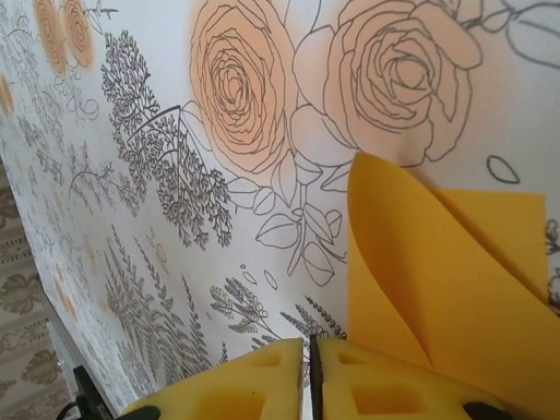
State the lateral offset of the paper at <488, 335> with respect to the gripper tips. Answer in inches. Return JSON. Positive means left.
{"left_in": -1.0}
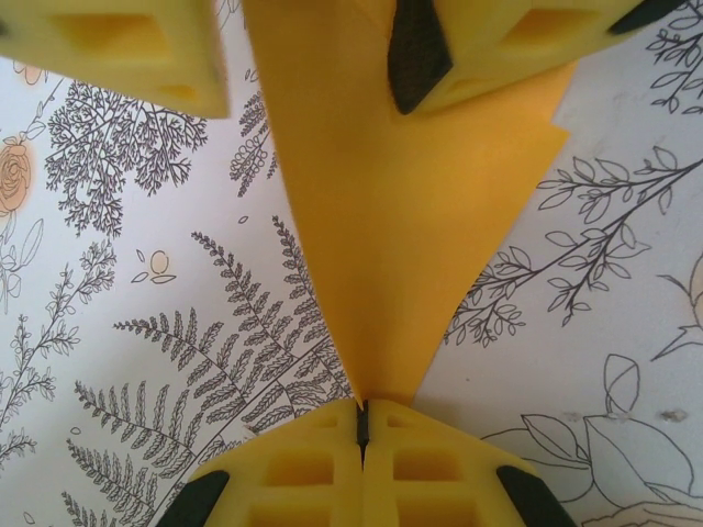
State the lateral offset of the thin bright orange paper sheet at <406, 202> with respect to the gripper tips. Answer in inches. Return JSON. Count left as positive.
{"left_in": -0.4}
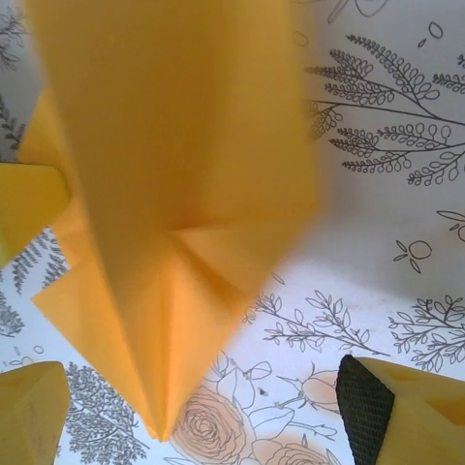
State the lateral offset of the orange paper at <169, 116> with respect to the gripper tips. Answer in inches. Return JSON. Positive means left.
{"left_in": 0.4}
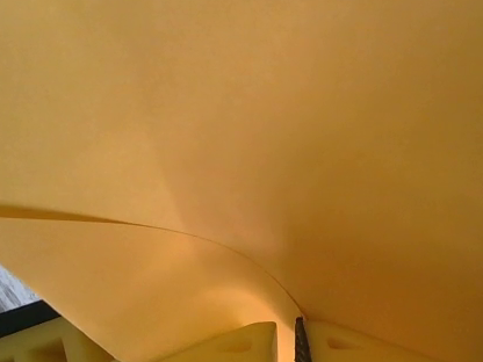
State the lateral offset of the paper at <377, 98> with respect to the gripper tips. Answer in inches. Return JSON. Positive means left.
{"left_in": -0.5}
